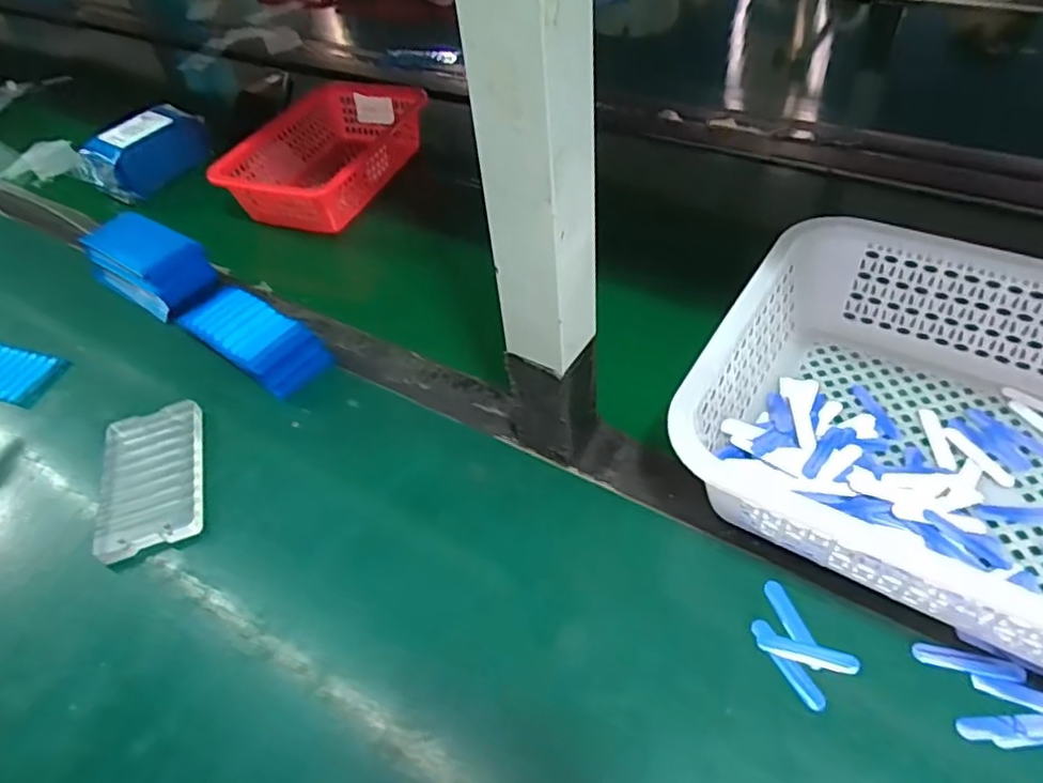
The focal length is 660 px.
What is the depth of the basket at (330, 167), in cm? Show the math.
Endpoints: (250, 217), (423, 90)
Actual span ~ 24.5 cm
Span in pixels = sqrt((423 - 250)**2 + (217 - 90)**2) = 215 px
Distance = focal length * actual span / span in pixels = 660 * 24.5 / 215 = 75.2 cm
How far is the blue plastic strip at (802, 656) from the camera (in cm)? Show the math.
Endpoints: (756, 639), (859, 670)
Actual span ~ 5.8 cm
Span in pixels = sqrt((859 - 756)**2 + (670 - 639)**2) = 108 px
Distance = focal length * actual span / span in pixels = 660 * 5.8 / 108 = 35.4 cm
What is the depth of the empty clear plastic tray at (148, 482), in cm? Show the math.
Endpoints: (132, 416), (132, 558)
Actual span ~ 10.3 cm
Span in pixels = 558 - 416 = 142 px
Distance = focal length * actual span / span in pixels = 660 * 10.3 / 142 = 47.9 cm
